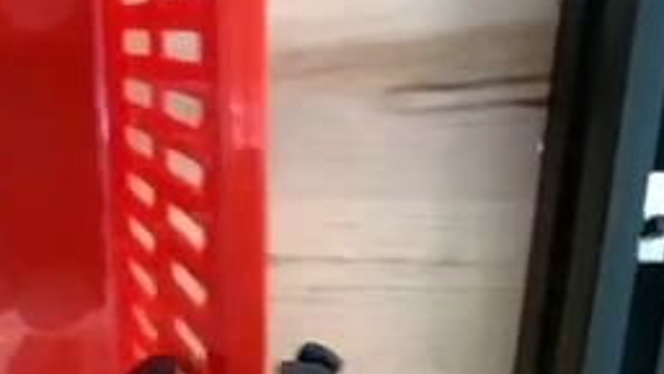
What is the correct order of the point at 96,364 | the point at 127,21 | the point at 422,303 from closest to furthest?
the point at 127,21 → the point at 96,364 → the point at 422,303

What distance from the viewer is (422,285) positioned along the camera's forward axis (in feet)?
0.55

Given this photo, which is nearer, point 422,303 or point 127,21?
point 127,21

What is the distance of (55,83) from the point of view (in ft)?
0.44

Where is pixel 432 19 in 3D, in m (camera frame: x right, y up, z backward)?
(0.017, 0.029, -0.157)

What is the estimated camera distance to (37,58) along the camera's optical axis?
132 millimetres

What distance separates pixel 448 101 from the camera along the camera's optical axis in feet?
0.53

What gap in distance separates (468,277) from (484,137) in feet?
0.09

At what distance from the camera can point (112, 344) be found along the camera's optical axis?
144 mm

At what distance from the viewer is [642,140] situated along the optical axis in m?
0.15

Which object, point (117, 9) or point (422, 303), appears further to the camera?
point (422, 303)

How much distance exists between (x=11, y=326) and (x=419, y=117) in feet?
0.27

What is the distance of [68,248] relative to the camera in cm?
13.9

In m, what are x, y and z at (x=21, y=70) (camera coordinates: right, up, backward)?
(-0.050, 0.019, -0.132)

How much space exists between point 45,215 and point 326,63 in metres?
0.06

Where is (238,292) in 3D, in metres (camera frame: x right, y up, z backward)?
(-0.009, -0.010, -0.078)

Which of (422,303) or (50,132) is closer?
(50,132)

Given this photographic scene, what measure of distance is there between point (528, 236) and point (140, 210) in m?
0.08

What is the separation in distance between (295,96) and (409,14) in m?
0.02

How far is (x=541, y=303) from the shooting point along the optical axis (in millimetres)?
166

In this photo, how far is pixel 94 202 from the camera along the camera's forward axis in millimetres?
139

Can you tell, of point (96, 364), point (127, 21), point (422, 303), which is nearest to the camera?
point (127, 21)

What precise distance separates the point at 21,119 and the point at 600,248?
0.330ft
